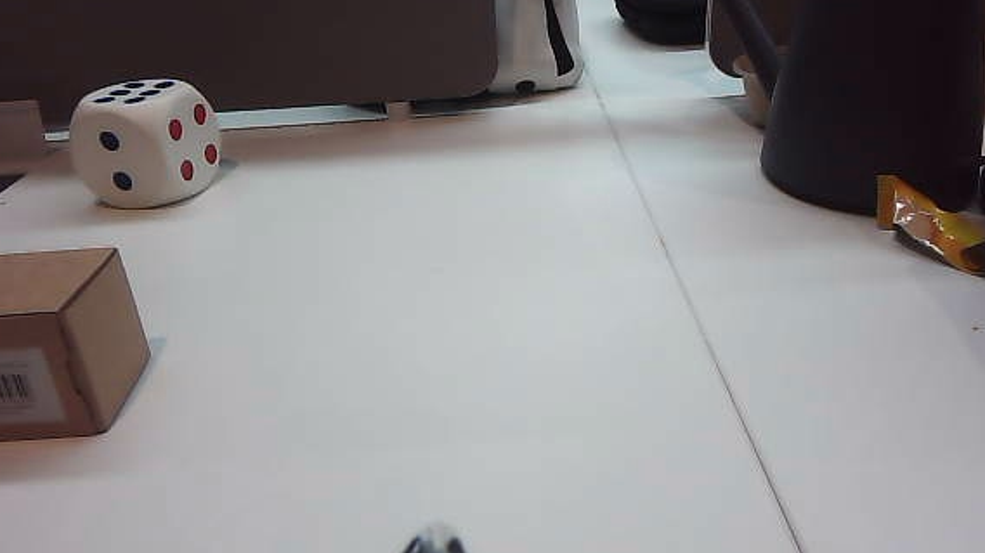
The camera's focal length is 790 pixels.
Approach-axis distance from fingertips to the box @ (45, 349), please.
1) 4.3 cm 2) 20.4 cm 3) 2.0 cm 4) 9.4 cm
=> 2)
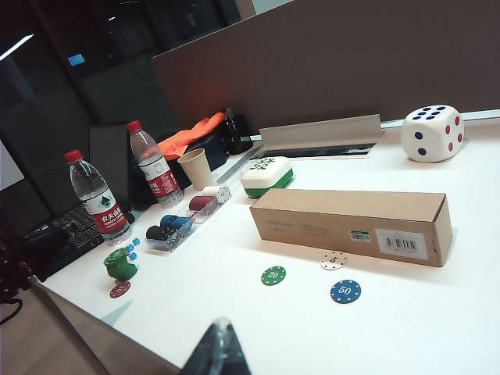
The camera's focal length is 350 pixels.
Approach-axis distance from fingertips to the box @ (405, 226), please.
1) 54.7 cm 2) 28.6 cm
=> 2)
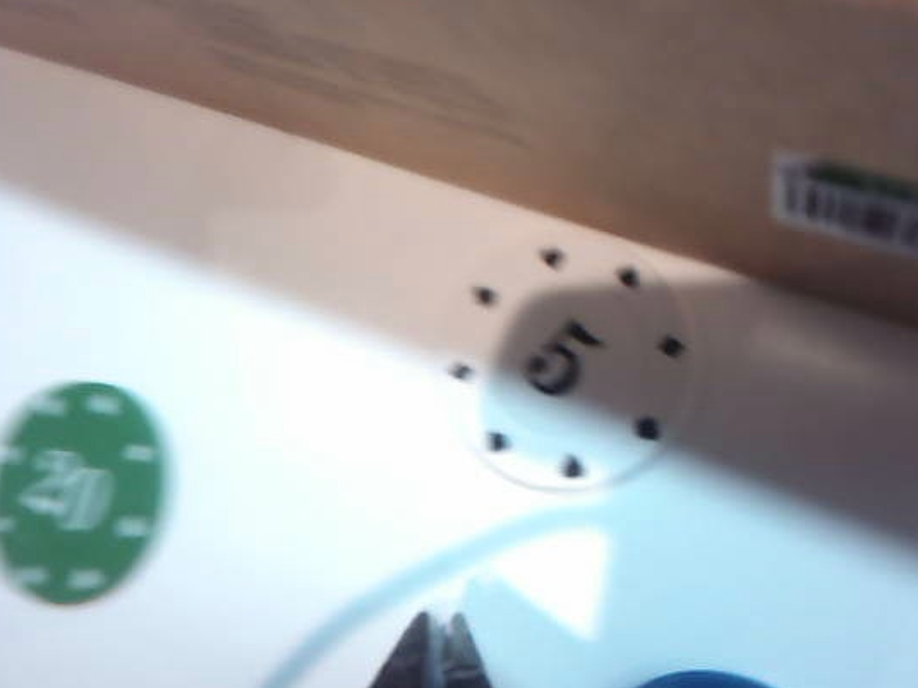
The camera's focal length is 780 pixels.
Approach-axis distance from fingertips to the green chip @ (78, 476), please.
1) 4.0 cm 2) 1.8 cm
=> 1)
